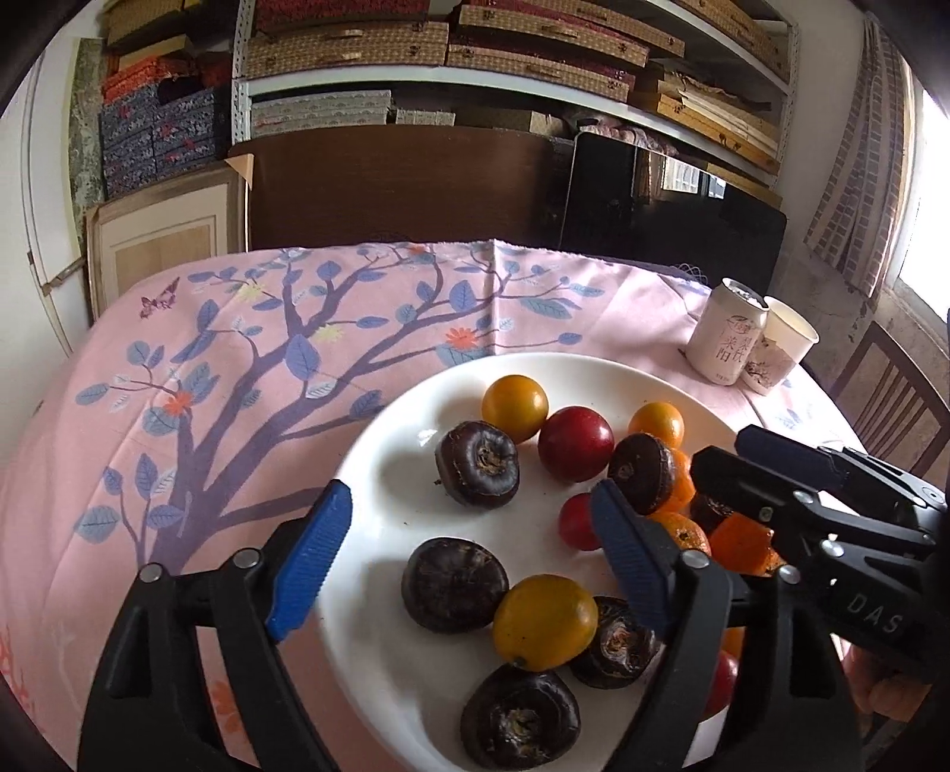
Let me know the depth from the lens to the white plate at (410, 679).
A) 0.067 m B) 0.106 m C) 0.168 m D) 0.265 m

B)

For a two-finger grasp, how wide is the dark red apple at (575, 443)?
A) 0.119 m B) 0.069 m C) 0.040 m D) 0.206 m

C)

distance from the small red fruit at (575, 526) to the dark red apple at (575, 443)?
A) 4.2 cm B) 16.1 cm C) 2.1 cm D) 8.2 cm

A)

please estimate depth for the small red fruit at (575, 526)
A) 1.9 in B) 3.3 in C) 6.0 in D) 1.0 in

C)

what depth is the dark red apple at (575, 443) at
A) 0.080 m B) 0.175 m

B)

